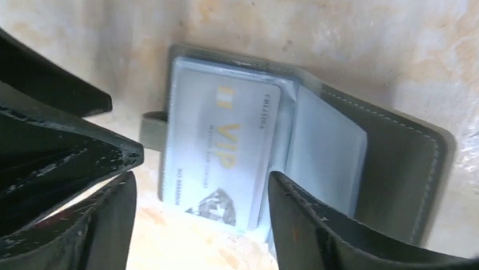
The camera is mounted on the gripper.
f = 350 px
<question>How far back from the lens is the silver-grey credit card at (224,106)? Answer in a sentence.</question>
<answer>In this image, the depth of the silver-grey credit card at (224,106) is roughly 18cm.</answer>
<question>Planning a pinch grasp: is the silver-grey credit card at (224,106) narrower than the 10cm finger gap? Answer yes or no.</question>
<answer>Yes.</answer>
